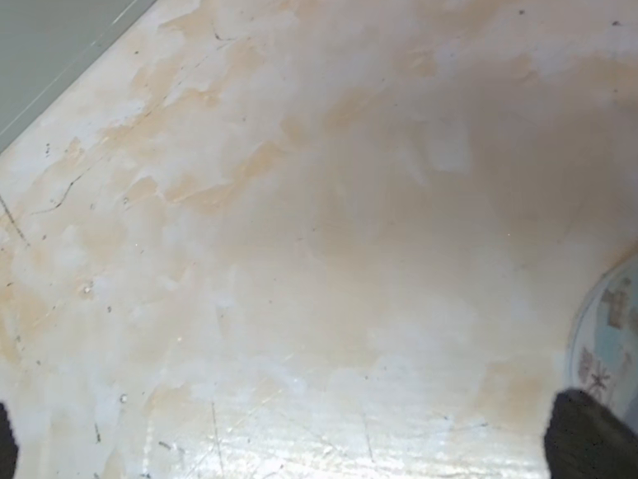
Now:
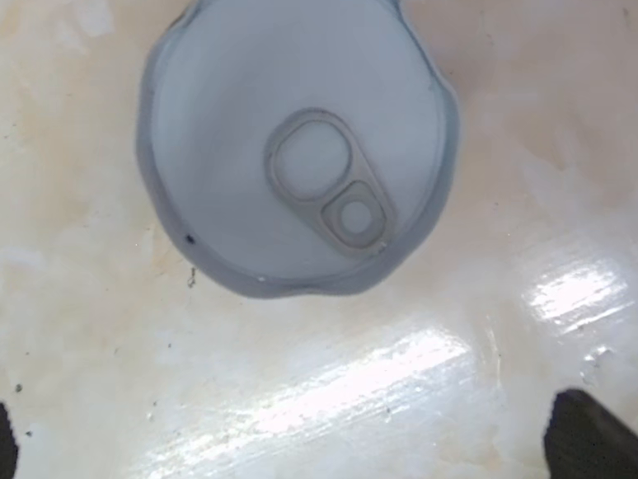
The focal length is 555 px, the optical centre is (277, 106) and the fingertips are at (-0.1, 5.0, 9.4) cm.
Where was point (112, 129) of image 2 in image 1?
[431, 284]
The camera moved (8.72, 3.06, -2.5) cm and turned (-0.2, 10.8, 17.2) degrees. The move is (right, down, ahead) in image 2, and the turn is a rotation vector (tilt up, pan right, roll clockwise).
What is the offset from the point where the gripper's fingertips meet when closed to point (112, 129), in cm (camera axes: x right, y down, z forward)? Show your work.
Match in image 1: (431, 284)
Lens distortion: small
With the camera's turn undone = (431, 284) rotated by (0.2, -10.8, -17.2) degrees = (367, 239)
Parallax in x = 367 − 112 = 255 px
Pixels from centre = 367 − 277 = 90 px
Depth = (focal length × move right − pixels from centre × move ahead) / parallax = (555 × 8.72 − 90 × (-2.5)) / 255 = (4839.6 − (-225)) / 255 = 5064.6 / 255 = 19.9 cm
Right of the camera = (x − centre x) × depth / focal length = (112 − 277) × 19.9 / 555 = -5.9 cm
Down from the camera = (y − centre y) × depth / focal length = (129 − 106) × 19.9 / 555 = 0.8 cm
From the fingertips = (right, down, depth) − fingertips = (-5.9, 0.8, 19.9) − (-0.1, 5.0, 9.4) = (-5.8, -4.2, 10.5) cm
If I closed now, would that point be between the fingertips? no
